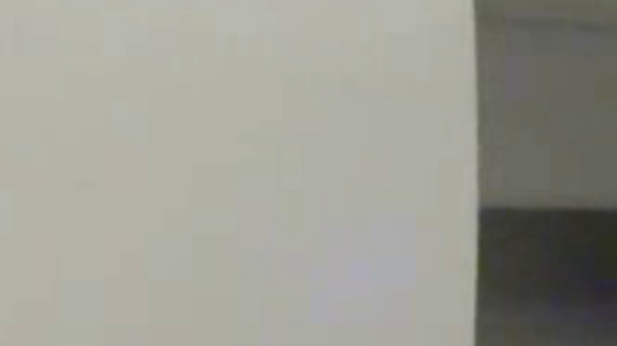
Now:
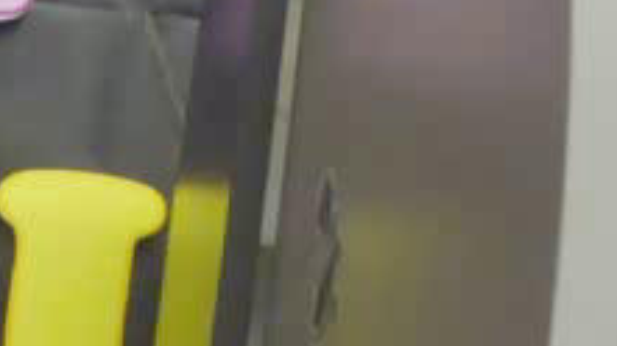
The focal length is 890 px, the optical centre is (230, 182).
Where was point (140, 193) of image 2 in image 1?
out of view
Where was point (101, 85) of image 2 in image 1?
out of view
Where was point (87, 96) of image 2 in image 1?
out of view
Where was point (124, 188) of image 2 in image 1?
out of view
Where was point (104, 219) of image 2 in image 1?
out of view
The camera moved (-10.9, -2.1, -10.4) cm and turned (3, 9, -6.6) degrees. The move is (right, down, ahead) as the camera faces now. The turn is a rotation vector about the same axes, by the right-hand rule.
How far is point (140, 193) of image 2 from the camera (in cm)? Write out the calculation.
Match in image 1: out of view, so can't triangulate
Depth by eye ~ 37.1 cm
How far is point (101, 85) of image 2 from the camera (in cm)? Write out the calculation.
Match in image 1: out of view, so can't triangulate
Depth by eye ~ 38.2 cm
